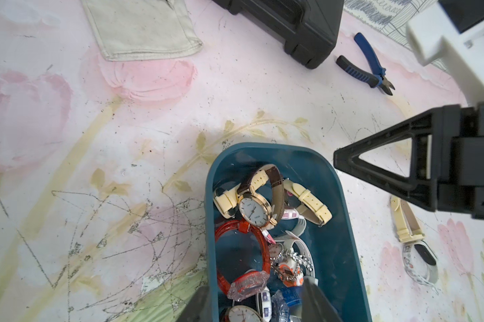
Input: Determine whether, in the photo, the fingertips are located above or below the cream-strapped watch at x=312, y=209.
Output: Below
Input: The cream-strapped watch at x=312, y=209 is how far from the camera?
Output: 26.8cm
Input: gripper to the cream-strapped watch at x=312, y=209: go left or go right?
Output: Right
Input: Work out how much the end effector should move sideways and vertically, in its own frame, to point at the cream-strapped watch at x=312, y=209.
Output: Right by 6.5cm, down by 7.0cm
